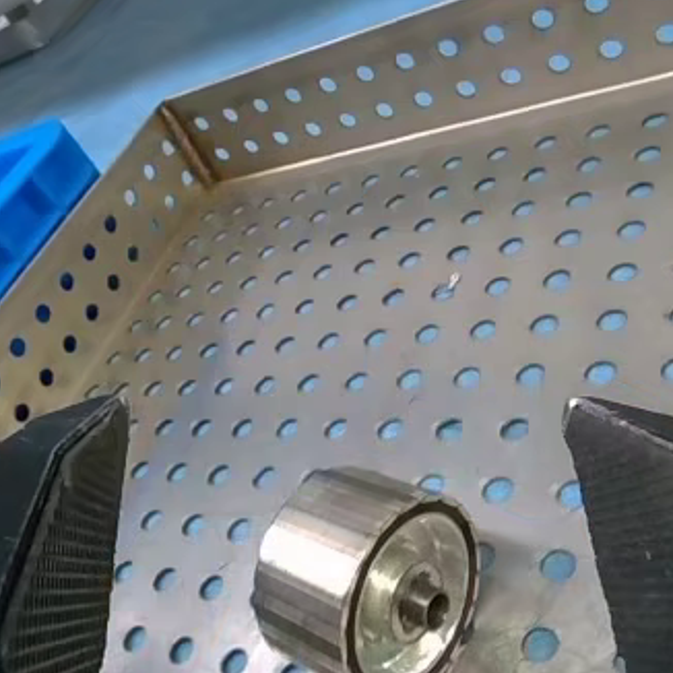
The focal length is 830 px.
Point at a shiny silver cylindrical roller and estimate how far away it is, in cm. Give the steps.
Pixel: (368, 572)
Edges: (266, 530), (466, 630)
Size in pixels = sqrt((466 - 266)^2 + (630 - 530)^2) = 224 px
Actual size ≈ 3.9 cm
Depth = focal length * actual size / size in pixels = 830 * 3.9 / 224 = 14.5 cm
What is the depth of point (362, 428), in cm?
19.3
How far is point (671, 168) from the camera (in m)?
0.199
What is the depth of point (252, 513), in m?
0.192
